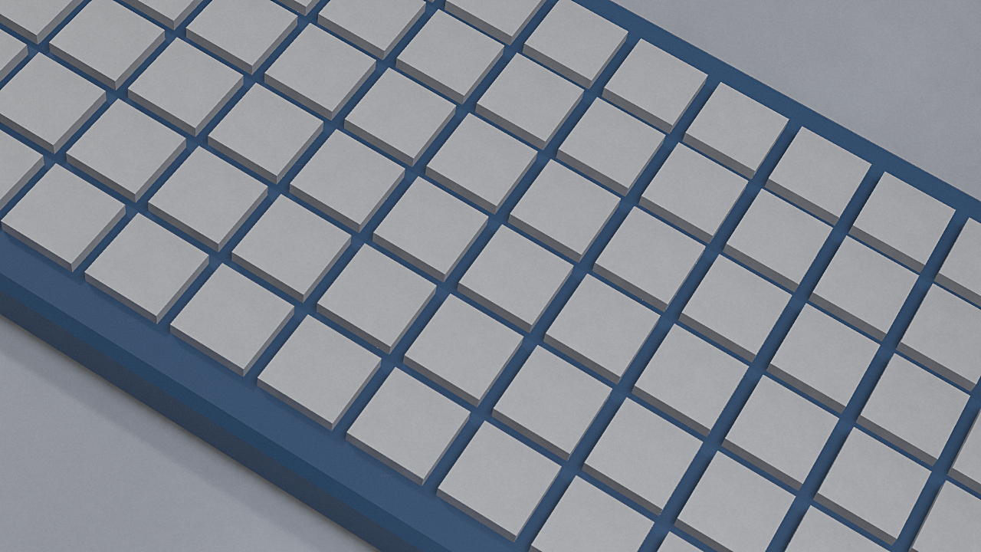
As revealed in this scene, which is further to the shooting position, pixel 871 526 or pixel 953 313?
pixel 953 313

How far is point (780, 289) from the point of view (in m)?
0.342

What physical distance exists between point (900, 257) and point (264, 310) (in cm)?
12.5

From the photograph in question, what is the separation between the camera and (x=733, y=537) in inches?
12.31

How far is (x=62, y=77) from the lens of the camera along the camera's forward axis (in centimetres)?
34.6

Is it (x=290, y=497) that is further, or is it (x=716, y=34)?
(x=716, y=34)

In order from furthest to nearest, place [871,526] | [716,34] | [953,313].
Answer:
[716,34]
[953,313]
[871,526]

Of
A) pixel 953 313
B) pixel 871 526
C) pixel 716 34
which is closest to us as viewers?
pixel 871 526

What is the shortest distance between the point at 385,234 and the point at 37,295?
2.54 inches

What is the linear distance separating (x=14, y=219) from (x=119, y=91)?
37 millimetres

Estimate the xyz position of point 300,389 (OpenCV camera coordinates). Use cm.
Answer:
(-3.4, 2.0, 31.7)

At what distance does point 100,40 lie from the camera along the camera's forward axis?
1.155ft

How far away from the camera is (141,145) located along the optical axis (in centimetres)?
34.0

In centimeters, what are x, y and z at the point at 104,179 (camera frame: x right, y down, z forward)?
(-7.3, -1.8, 33.6)

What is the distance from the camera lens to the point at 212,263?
0.332 m

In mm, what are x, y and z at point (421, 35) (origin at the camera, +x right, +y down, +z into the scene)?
(-14, -49, 363)

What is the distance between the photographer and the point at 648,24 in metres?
0.377

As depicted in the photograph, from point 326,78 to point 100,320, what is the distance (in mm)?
69

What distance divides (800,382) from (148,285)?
0.399 feet

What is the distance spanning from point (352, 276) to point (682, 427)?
0.067 meters

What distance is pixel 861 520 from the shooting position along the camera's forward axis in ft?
1.045

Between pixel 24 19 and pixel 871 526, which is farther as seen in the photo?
pixel 24 19

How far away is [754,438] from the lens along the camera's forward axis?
32.4 centimetres
